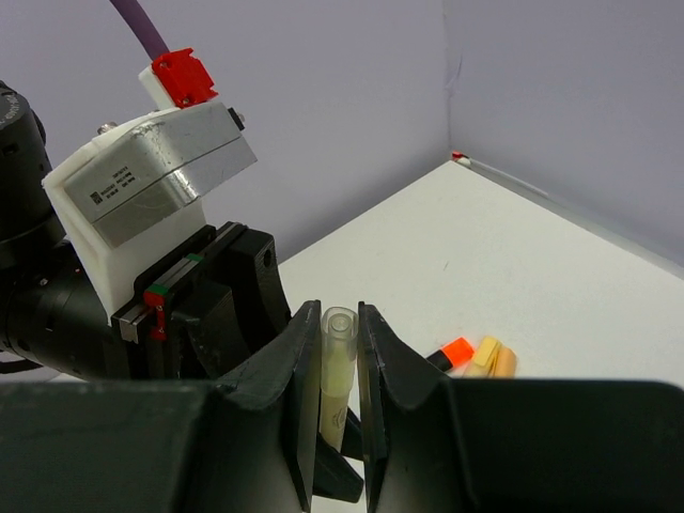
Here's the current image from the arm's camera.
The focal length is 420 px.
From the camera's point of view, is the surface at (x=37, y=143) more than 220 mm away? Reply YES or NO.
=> NO
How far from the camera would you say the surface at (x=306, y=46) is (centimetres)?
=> approx. 56.6 cm
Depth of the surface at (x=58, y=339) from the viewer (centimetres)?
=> approx. 16.7 cm
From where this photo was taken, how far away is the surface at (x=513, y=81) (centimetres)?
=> approx. 61.3 cm
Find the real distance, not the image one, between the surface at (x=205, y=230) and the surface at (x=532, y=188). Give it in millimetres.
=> approx. 640 mm
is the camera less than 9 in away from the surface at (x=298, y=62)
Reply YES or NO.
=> NO
